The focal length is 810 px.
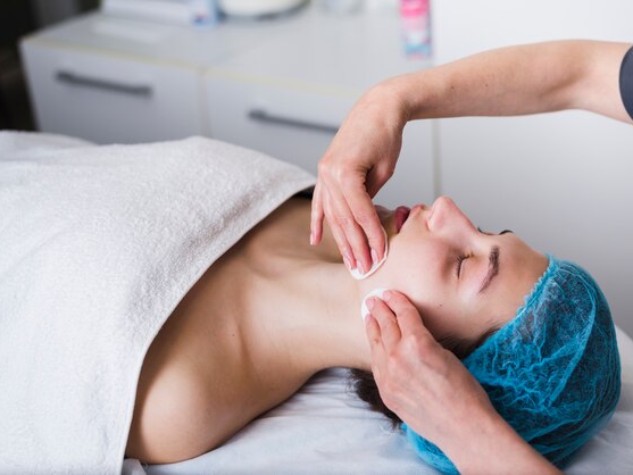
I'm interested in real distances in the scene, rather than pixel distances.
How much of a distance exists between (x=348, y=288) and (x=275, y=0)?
135 cm

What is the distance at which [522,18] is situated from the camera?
5.67 feet

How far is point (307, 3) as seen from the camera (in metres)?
2.48

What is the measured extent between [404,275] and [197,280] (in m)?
0.31

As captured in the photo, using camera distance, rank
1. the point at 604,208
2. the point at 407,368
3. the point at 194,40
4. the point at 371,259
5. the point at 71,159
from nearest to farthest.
1. the point at 407,368
2. the point at 371,259
3. the point at 71,159
4. the point at 604,208
5. the point at 194,40

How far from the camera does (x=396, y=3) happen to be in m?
2.37

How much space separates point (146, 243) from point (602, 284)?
1151 mm

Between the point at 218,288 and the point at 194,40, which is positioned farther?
the point at 194,40

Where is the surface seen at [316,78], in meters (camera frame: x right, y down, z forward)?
(0.00, -0.39, 2.01)

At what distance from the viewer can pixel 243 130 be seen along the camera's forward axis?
2165 mm

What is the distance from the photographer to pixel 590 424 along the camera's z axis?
114 cm

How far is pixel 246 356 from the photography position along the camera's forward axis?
1246mm

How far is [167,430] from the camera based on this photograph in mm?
1132

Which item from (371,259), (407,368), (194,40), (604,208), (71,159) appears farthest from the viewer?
(194,40)

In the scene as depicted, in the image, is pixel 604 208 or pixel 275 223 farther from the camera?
pixel 604 208

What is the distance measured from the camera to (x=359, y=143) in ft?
3.79

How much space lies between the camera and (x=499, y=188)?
6.25ft

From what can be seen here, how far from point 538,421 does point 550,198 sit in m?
0.86

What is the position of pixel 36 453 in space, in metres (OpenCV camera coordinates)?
(-0.38, 0.29, 1.11)

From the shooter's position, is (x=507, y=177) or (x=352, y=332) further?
(x=507, y=177)

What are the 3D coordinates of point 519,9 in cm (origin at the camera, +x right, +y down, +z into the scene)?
(43, -48, 172)

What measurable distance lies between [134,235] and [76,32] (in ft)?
4.66

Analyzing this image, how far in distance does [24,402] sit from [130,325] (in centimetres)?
18
